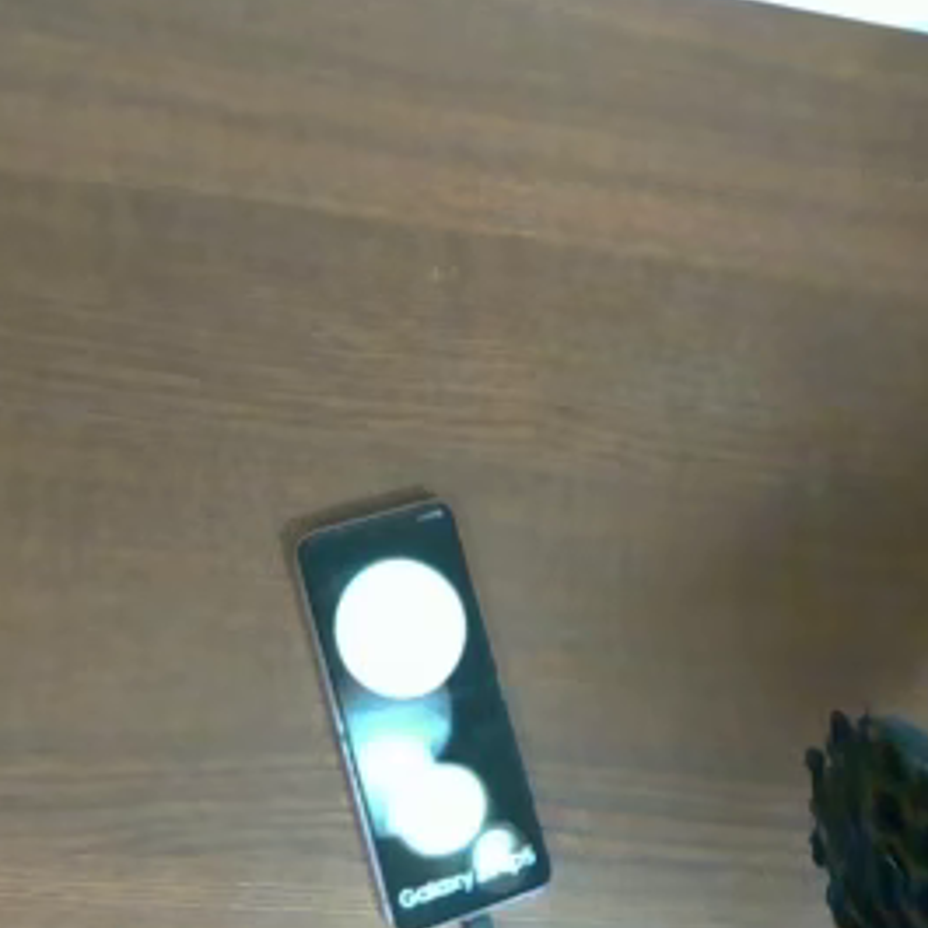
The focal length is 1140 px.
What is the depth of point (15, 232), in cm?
48.3
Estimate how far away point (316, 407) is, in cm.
49.4
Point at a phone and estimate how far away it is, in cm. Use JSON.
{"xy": [418, 698], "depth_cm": 47.1}
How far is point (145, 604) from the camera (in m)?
0.463
